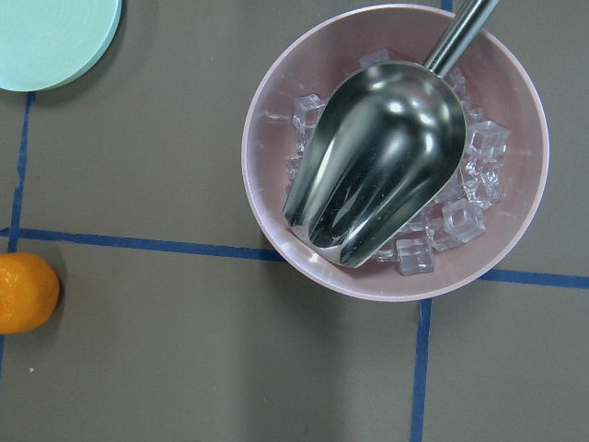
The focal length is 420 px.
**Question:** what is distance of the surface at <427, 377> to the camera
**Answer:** about 36.7 cm

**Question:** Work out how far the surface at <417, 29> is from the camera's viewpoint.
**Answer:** about 31.3 cm

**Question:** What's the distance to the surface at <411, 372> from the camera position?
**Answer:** about 36.9 cm

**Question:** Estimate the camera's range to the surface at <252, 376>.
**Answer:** about 38.9 cm

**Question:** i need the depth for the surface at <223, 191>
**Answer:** about 40.3 cm

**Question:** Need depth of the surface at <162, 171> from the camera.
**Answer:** about 41.3 cm

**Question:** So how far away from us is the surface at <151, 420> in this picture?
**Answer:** about 40.0 cm

